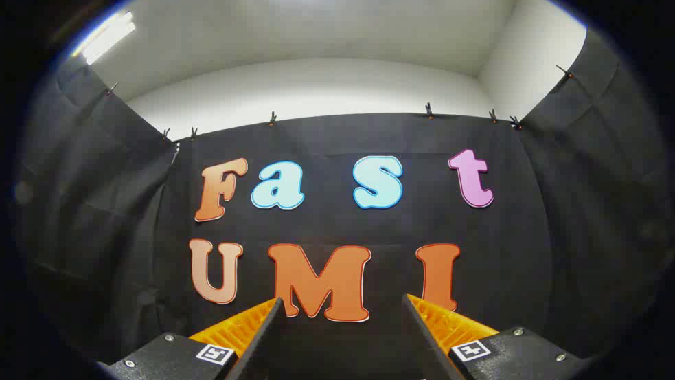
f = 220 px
1. If you measured from the camera, would the point at column 193, row 171 or the point at column 406, row 147 be closer?
Of the point at column 406, row 147 and the point at column 193, row 171, the one nearer the lens is the point at column 406, row 147.
2. What's the z-distance of the point at column 214, row 275 from the camera? I need it in inches.
Measured from the camera, the point at column 214, row 275 is 30.2 inches away.
3. What's farther from the viewpoint: the point at column 450, row 126 or the point at column 391, row 103?
Between the point at column 450, row 126 and the point at column 391, row 103, the one lying at greater depth is the point at column 391, row 103.
4. How far from the camera would you say the point at column 195, row 306 is? I need it in inches.
Seen from the camera, the point at column 195, row 306 lies at a depth of 28.9 inches.
